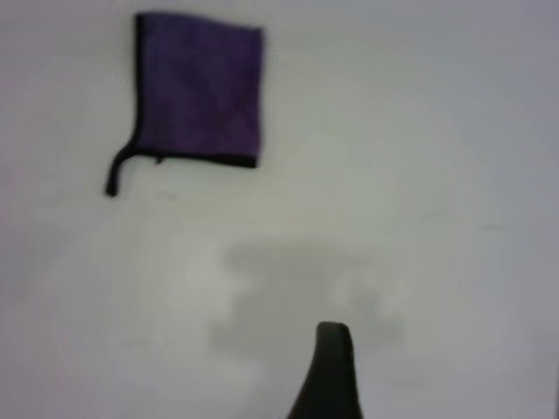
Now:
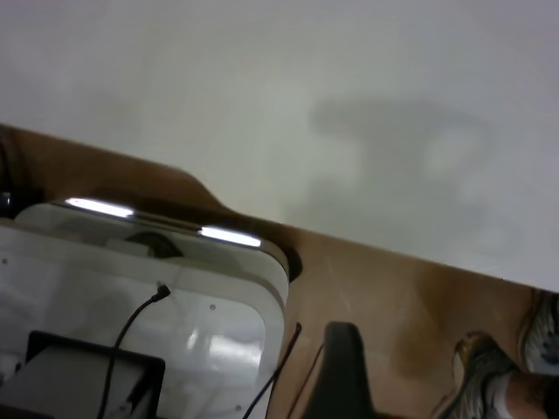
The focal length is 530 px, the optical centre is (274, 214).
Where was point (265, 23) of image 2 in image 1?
[99, 303]
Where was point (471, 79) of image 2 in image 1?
[299, 344]
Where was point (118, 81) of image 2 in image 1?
out of view
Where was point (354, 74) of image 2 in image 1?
[190, 346]
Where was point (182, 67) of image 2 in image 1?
[11, 351]
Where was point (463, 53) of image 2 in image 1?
[289, 321]
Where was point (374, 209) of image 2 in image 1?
out of view
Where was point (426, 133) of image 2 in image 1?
[264, 398]
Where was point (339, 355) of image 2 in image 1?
on the gripper
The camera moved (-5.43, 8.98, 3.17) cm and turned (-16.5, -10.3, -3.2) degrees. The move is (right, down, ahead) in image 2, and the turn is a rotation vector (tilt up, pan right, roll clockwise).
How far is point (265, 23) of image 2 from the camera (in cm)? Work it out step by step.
Match in image 1: (99, 303)
Lens distortion: small
Corrected for the turn = (99, 303) rotated by (16.5, 10.3, 3.2) degrees = (201, 142)
Parallax in y = 142 - 23 = 119 px
Pixels from centre = 142 - 214 = -72 px
Depth = (focal length × move down - pixels from centre × move ahead) / parallax = (530 × 8.98 - (-72) × 3.17) / 119 = (4759.4 - (-228.24)) / 119 = 4987.64 / 119 = 41.9 cm
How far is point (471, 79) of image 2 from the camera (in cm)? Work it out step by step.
Match in image 1: (299, 344)
Lens distortion: small
Corrected for the turn = (299, 344) rotated by (16.5, 10.3, 3.2) degrees = (392, 194)
Parallax in y = 194 - 79 = 115 px
Pixels from centre = 194 - 214 = -20 px
Depth = (focal length × move down - pixels from centre × move ahead) / parallax = (530 × 8.98 - (-20) × 3.17) / 115 = (4759.4 - (-63.4)) / 115 = 4822.8 / 115 = 41.9 cm
